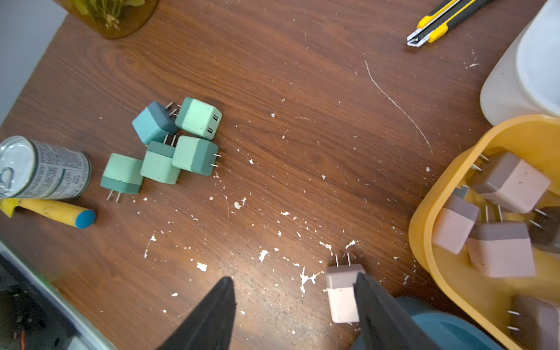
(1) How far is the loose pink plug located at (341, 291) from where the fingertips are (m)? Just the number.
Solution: 0.135
